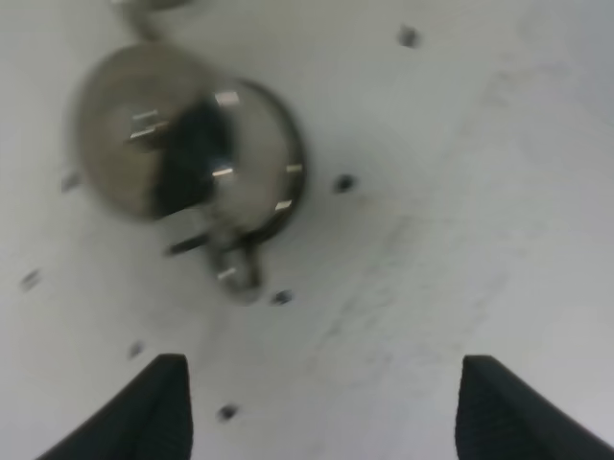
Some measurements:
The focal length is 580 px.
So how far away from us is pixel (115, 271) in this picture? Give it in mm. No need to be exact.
about 329 millimeters
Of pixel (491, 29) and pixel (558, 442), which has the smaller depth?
pixel (558, 442)
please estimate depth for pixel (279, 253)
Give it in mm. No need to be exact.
about 307 millimeters
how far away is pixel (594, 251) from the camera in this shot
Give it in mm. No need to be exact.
about 275 millimeters
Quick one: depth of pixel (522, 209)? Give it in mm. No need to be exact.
about 281 millimeters
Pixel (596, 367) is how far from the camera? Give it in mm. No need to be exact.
about 274 millimeters
